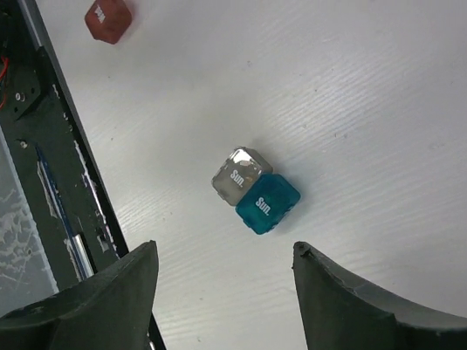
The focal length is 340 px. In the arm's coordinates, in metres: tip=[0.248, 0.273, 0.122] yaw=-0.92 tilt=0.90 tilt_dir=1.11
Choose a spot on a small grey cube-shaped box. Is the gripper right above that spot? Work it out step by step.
Small grey cube-shaped box: at (245, 165)
Where the gripper would land: (301, 218)
Offset right in the picture ≈ -0.035 m
Offset up in the picture ≈ 0.038 m
Picture right, in the arm's axes = (cos(yaw), sin(yaw)) = (cos(-0.92), sin(-0.92)) = (0.606, -0.796)
Picture up, in the arm's axes = (-sin(yaw), cos(yaw)) = (0.796, 0.606)
Move = offset right * picture right + offset up * picture up = -0.035 * (0.606, -0.796) + 0.038 * (0.796, 0.606) = (0.009, 0.051) m
Target = tip + move = (0.248, 0.273) + (0.009, 0.051) = (0.257, 0.324) m
Length of the move = sqrt(0.009^2 + 0.051^2) = 0.052 m
Lined up (within 0.02 m)? 0.052 >= 0.02, so no
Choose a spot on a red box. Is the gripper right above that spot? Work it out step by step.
Red box: at (108, 18)
Where the gripper would land: (301, 218)
Offset right in the picture ≈ -0.167 m
Offset up in the picture ≈ 0.165 m
Picture right, in the arm's axes = (cos(yaw), sin(yaw)) = (cos(-0.92), sin(-0.92)) = (0.606, -0.796)
Picture up, in the arm's axes = (-sin(yaw), cos(yaw)) = (0.796, 0.606)
Move = offset right * picture right + offset up * picture up = -0.167 * (0.606, -0.796) + 0.165 * (0.796, 0.606) = (0.030, 0.233) m
Target = tip + move = (0.248, 0.273) + (0.030, 0.233) = (0.278, 0.506) m
Length of the move = sqrt(0.030^2 + 0.233^2) = 0.235 m
Lined up (within 0.02 m)? 0.235 >= 0.02, so no
